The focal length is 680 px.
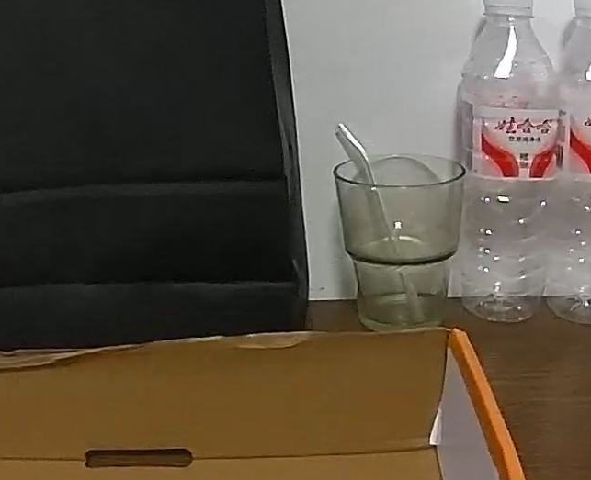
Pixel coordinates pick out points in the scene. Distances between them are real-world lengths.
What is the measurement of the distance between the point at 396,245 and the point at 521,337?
0.109m

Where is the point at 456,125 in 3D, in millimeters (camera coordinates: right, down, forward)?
(114, -84, 475)

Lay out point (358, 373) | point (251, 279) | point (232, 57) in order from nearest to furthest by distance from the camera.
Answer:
point (358, 373)
point (232, 57)
point (251, 279)

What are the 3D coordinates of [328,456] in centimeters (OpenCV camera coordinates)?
(1.8, 11.0, 33.6)

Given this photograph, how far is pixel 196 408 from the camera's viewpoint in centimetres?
33.0

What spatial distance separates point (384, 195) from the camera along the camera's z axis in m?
0.416

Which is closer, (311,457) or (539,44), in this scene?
(311,457)

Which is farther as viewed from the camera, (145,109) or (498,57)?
(498,57)

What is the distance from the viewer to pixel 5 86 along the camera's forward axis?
377mm

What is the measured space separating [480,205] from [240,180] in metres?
0.164

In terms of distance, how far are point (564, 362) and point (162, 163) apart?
27.7cm

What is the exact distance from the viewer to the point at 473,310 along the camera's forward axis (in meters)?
0.475

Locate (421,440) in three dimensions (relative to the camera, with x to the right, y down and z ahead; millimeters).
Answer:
(65, 101, 334)

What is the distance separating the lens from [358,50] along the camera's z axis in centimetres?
46.3

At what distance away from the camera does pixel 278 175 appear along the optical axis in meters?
0.372

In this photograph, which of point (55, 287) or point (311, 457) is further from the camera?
point (55, 287)

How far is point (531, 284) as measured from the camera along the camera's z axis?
1.508 ft

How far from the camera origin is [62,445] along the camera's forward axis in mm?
340

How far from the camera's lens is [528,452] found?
330mm

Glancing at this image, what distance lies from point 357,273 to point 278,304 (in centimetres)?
8.3

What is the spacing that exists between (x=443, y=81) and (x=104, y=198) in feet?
0.799

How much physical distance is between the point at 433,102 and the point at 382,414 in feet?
0.785

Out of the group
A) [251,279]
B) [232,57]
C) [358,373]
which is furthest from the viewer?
[251,279]
